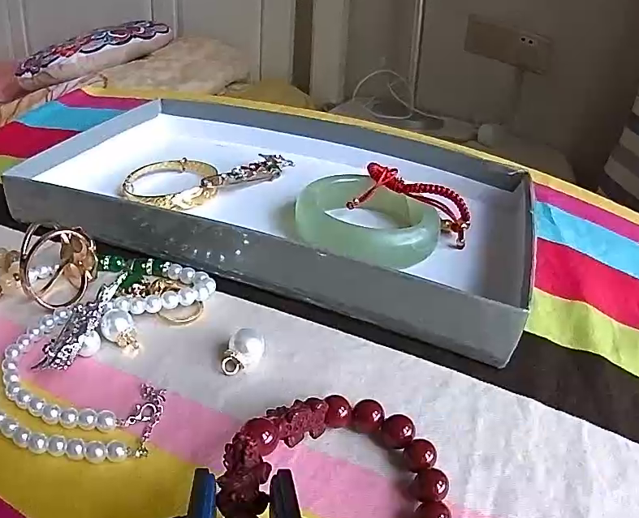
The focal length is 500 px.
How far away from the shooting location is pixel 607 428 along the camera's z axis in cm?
18.0

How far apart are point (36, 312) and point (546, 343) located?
24.0 centimetres

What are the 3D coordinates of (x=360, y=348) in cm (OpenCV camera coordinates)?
(1.7, 3.7, 20.4)

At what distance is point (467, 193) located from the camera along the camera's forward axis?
1.106ft

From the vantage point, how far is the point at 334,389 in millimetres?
183

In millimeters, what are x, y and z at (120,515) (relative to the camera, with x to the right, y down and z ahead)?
(-59, 77, 128)

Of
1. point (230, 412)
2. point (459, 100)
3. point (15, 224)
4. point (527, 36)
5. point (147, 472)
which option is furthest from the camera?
point (459, 100)

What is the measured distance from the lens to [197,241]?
226 mm

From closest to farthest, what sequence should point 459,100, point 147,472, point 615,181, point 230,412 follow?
point 147,472 < point 230,412 < point 615,181 < point 459,100

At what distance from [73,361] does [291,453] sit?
0.315 ft

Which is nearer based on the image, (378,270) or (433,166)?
(378,270)

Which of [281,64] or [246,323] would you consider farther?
[281,64]

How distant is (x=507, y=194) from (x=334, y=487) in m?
0.249

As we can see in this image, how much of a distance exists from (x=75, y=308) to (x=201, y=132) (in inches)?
8.86

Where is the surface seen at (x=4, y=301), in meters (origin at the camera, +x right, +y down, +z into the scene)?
(-0.151, 0.015, 0.208)

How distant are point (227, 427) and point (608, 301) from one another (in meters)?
0.231

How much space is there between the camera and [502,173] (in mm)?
323

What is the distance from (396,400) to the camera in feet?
0.597

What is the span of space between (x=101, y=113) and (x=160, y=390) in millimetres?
388

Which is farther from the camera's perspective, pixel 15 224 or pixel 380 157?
pixel 380 157

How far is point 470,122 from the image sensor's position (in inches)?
42.38

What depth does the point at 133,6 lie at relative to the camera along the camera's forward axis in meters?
1.193

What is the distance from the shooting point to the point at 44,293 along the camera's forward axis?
0.215 m
